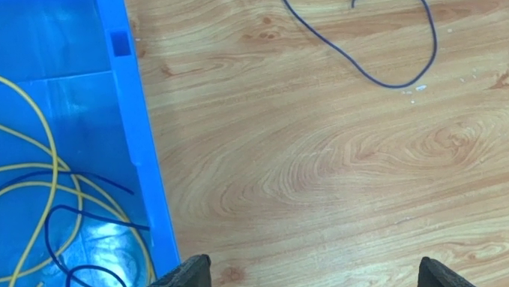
* **end effector tip to the blue bin at (124, 103) distance:** 11.9 centimeters
